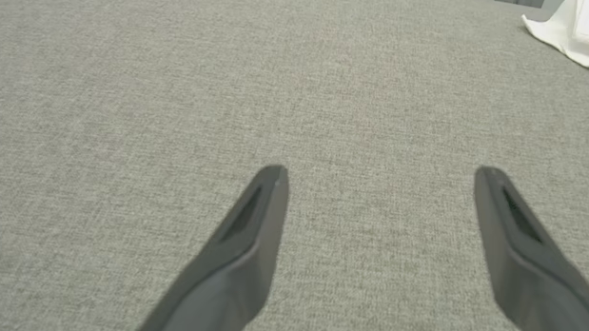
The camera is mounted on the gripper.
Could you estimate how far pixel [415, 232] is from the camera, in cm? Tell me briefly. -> From the lens, pixel [415, 232] is about 18.9 cm away.
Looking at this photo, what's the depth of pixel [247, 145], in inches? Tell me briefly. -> Pixel [247, 145] appears at a camera distance of 8.8 in.
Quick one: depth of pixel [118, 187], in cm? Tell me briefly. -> In camera coordinates, pixel [118, 187] has a depth of 20.6 cm.
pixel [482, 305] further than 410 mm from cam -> No
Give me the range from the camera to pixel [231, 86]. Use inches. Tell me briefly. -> In camera coordinates, pixel [231, 86] has a depth of 10.1 in.
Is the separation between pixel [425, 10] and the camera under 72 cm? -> Yes
